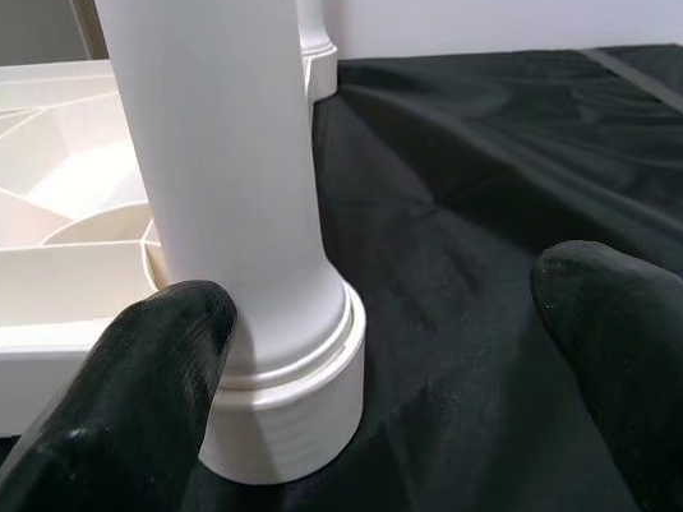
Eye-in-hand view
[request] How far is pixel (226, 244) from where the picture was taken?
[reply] 10.3cm.
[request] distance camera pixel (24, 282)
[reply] 14.2cm.
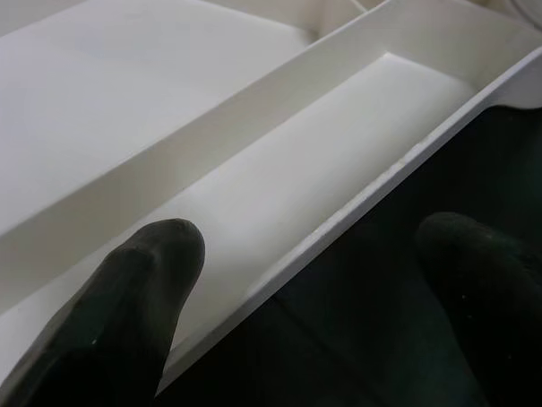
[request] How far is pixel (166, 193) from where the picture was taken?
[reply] 16.2cm.
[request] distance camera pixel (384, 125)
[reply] 19.2cm.
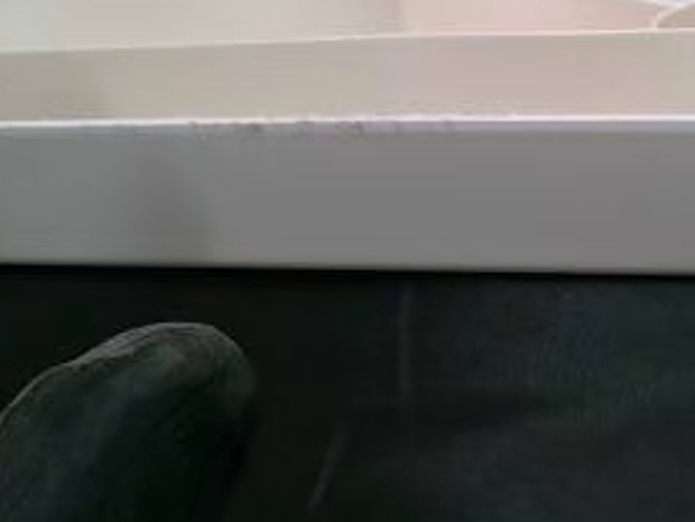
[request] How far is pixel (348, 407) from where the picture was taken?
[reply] 17.1cm.
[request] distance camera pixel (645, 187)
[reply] 17.4cm.
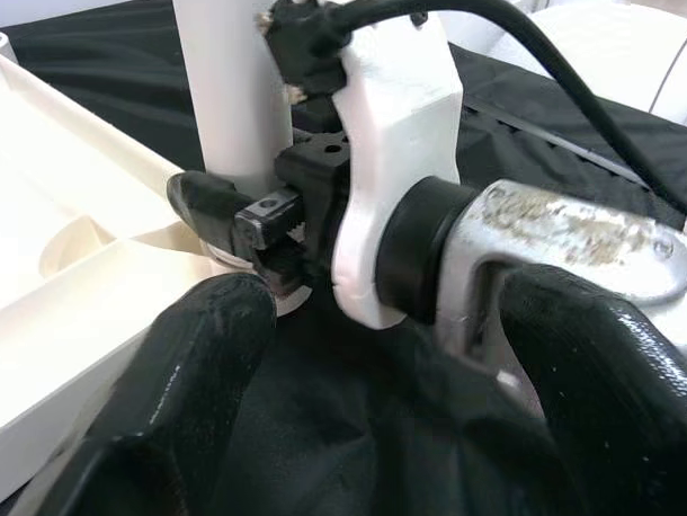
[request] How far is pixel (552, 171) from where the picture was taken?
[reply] 32.0cm.
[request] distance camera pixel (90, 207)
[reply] 23.3cm.
